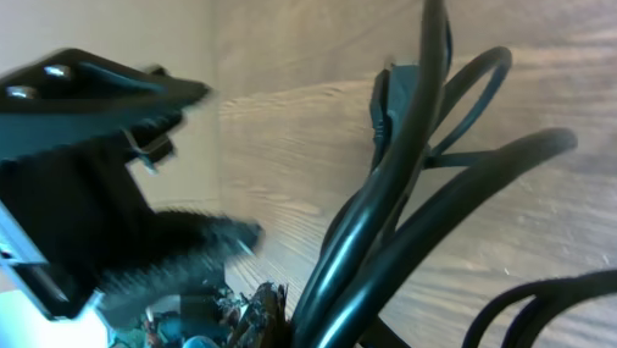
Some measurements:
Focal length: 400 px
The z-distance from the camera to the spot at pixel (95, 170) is 184 mm.
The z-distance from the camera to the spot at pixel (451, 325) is 346 mm.
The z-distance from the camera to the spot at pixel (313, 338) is 68 mm.
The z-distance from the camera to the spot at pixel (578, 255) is 251 mm.
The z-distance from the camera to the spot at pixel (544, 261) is 270 mm.
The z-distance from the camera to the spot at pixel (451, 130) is 328 mm.
